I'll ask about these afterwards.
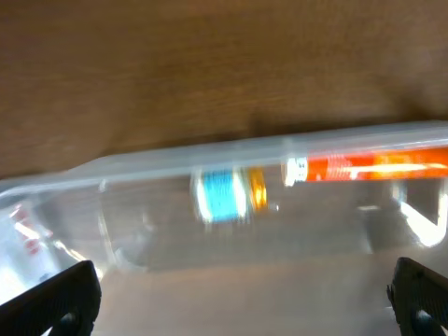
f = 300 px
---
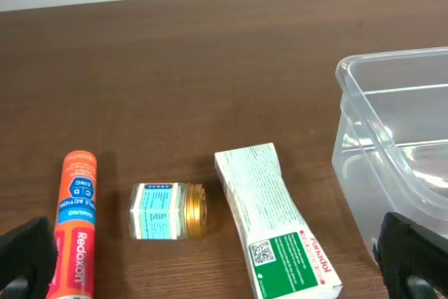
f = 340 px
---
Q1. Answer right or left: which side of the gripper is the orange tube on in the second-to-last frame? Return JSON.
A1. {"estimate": "right"}

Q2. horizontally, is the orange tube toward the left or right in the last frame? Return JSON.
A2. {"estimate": "left"}

